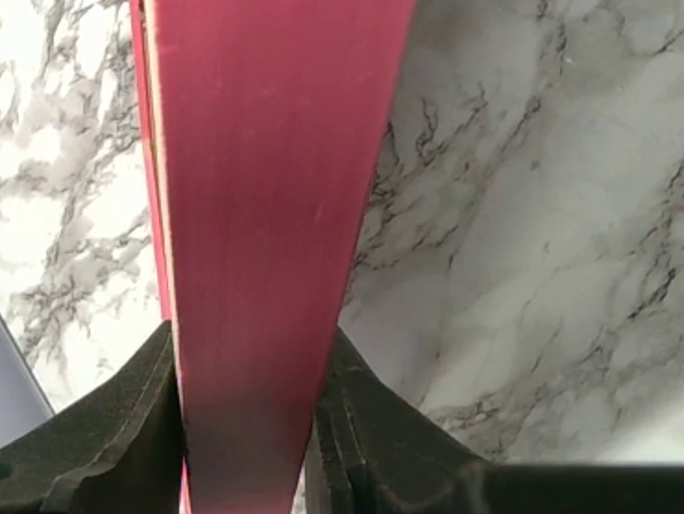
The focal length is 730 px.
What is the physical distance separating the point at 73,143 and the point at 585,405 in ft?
1.358

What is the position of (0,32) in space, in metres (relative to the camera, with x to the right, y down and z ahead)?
(-0.291, -0.192, 0.592)

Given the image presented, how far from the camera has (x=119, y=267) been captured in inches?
21.26

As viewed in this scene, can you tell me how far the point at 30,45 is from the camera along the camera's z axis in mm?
571

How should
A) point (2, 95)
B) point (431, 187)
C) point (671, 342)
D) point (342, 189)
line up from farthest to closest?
point (2, 95) > point (431, 187) > point (671, 342) > point (342, 189)

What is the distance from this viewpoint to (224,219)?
2.81 inches

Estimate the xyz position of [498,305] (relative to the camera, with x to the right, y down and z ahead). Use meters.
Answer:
(0.080, 0.025, 0.382)

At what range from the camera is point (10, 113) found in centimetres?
59.7

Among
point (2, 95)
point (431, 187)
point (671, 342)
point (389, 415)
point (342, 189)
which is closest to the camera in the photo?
point (342, 189)

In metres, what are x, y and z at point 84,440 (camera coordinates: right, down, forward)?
(-0.030, 0.021, 0.082)

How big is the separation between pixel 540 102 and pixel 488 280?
9.3 centimetres

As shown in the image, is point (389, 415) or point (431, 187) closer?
point (389, 415)

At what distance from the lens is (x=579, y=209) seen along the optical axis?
35.4 centimetres

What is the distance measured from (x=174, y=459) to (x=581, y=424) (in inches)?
11.67

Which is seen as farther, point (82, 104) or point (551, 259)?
point (82, 104)

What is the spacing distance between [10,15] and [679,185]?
525mm

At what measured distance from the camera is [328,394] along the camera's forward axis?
104mm

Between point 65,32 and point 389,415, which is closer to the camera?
point 389,415

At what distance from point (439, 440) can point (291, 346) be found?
0.069ft

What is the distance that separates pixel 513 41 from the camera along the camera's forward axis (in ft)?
1.186

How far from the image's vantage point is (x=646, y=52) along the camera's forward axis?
331 mm

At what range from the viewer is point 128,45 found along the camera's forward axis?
510 millimetres

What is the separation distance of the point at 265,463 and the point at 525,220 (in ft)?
0.912
